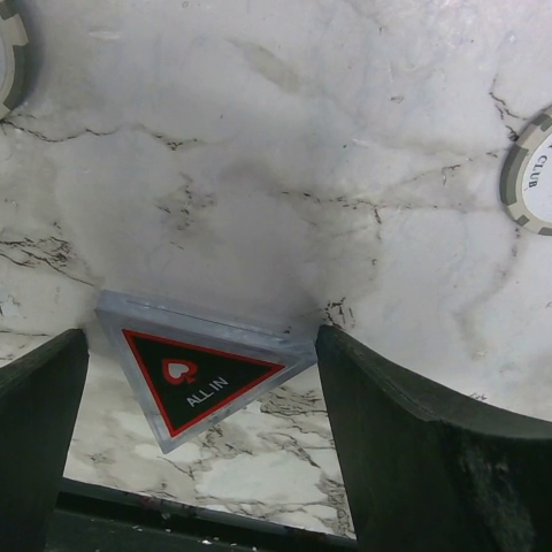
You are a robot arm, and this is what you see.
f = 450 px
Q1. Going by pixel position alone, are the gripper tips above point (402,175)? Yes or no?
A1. No.

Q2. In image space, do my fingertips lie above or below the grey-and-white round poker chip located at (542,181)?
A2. Below.

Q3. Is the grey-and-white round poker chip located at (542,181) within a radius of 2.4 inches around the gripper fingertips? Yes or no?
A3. No.

